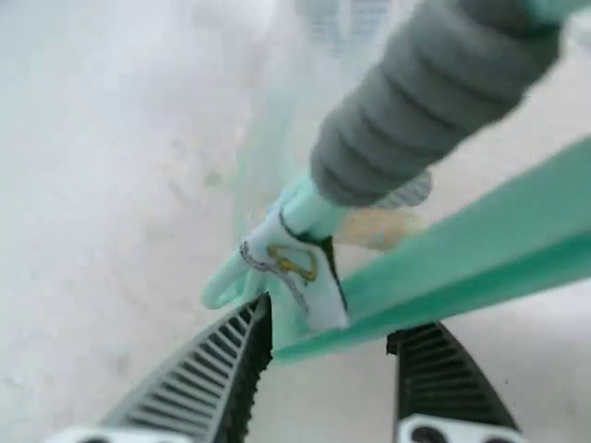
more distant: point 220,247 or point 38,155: point 38,155
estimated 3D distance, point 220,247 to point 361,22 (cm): 18.3
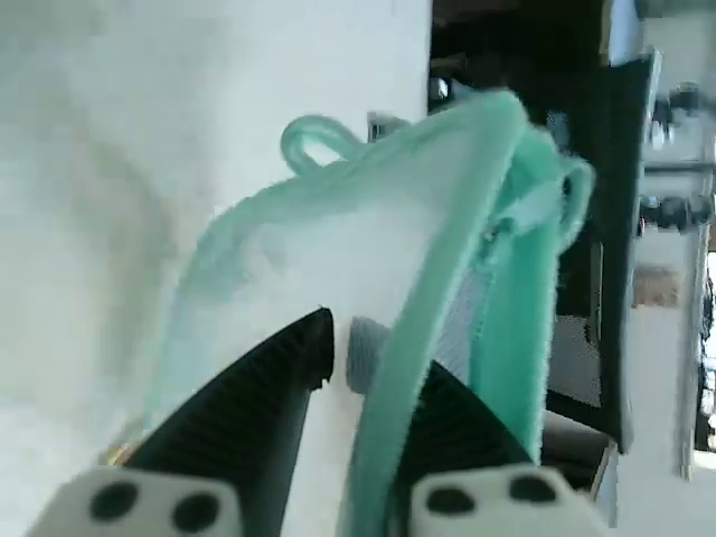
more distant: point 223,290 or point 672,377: point 672,377
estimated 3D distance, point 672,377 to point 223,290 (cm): 222.8
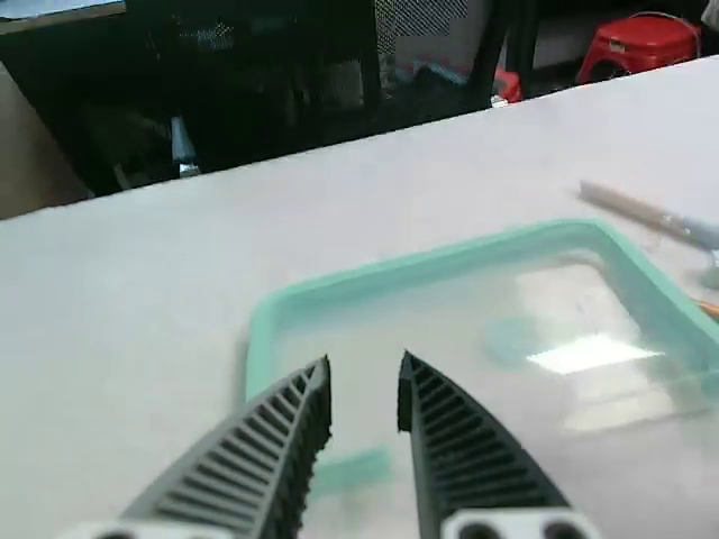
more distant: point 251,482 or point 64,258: point 64,258
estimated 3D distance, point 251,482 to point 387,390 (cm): 19.3
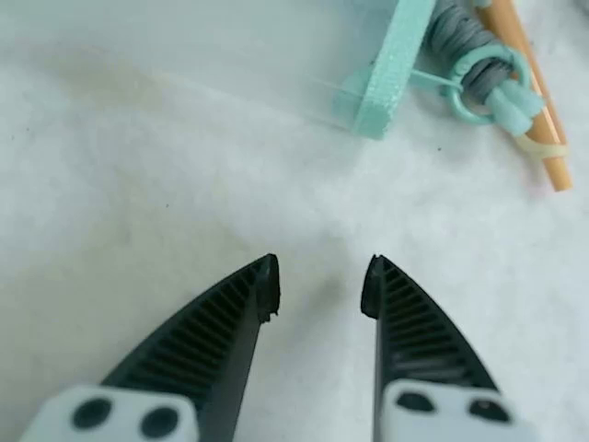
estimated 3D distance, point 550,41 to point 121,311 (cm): 17.8
